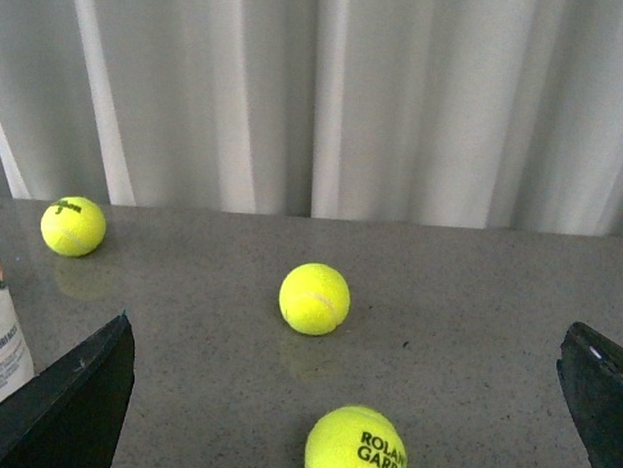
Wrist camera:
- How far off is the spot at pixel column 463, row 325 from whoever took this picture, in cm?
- 52.0 centimetres
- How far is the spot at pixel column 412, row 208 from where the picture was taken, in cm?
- 71.0 centimetres
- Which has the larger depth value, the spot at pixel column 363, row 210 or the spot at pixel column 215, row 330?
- the spot at pixel column 363, row 210
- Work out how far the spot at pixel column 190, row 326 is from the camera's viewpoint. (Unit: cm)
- 50.2 centimetres
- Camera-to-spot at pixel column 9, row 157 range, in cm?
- 65.6 centimetres
